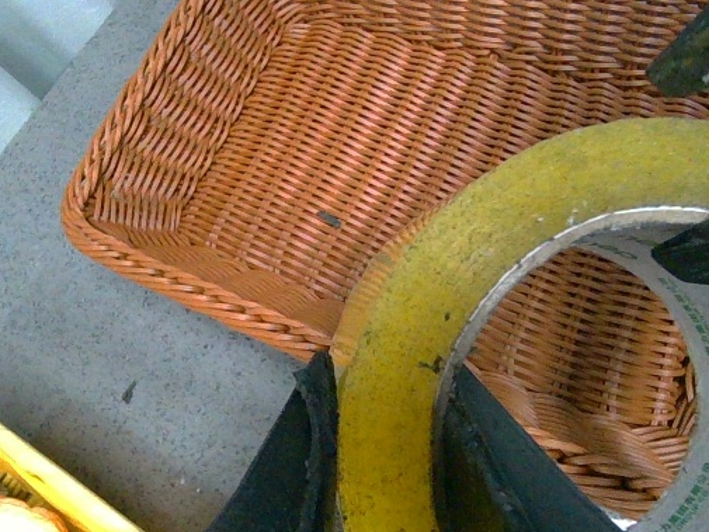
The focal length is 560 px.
Question: Need depth of the spot at pixel [456, 301] from the camera. Use cm.
Answer: About 8.7 cm

Question: The spot at pixel [348, 491] is how far from the spot at pixel [625, 157] (cm)?
Answer: About 6.9 cm

Question: what depth is the spot at pixel [454, 0] at
Use cm.
Answer: About 31.5 cm

Question: hey which is further back, the spot at pixel [664, 185] or the spot at pixel [511, 145]
Answer: The spot at pixel [511, 145]

Question: I want to know how far the spot at pixel [572, 228] is from the camera. Use cm.
Answer: About 9.0 cm

Question: depth from camera for the spot at pixel [348, 491]
Use cm.
Answer: About 8.4 cm

Question: Say the depth of the spot at pixel [625, 157]. Use cm.
Answer: About 9.2 cm

